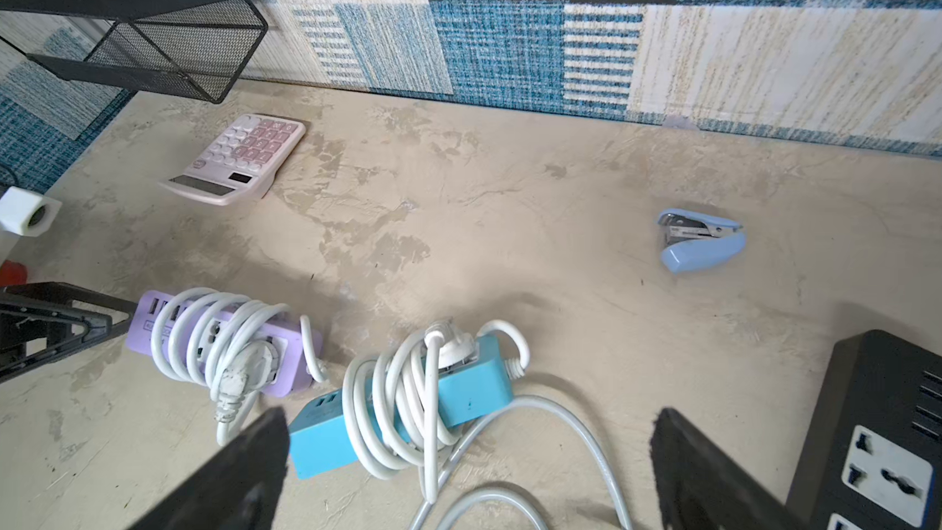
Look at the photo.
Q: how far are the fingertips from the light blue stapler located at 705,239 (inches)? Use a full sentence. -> The distance separating the light blue stapler located at 705,239 from the fingertips is 11 in.
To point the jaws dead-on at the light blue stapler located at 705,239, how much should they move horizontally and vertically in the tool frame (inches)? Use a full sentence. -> The sideways and vertical offset from the gripper's axis to the light blue stapler located at 705,239 is 7 in to the right and 2 in down.
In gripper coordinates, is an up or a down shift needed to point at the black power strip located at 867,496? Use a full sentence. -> In the gripper's frame, pointing straight at the black power strip located at 867,496 requires the gripper to move down.
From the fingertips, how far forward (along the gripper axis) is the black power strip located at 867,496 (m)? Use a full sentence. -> Measured along the approach axis, the fingertips are short of the black power strip located at 867,496 by 0.06 m.
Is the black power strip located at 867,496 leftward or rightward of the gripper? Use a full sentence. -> In this image, the black power strip located at 867,496 sits on the gripper's right.
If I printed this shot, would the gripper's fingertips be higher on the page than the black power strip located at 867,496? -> Yes.
